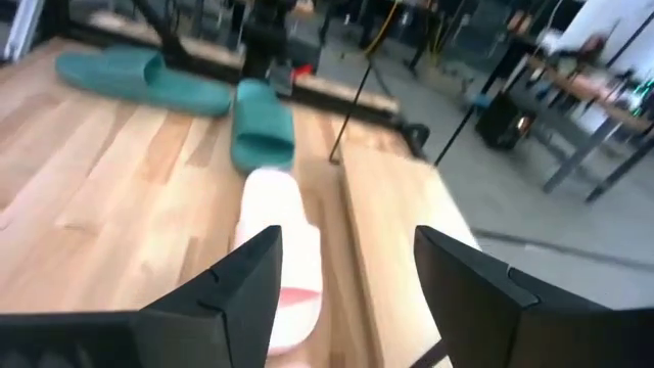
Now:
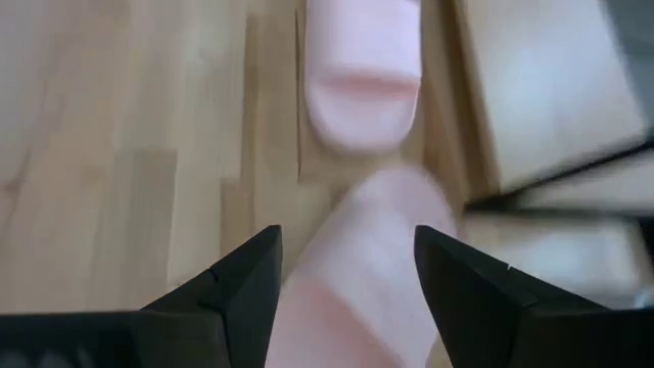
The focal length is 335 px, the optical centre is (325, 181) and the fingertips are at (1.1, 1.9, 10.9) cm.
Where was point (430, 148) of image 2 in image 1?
[336, 353]
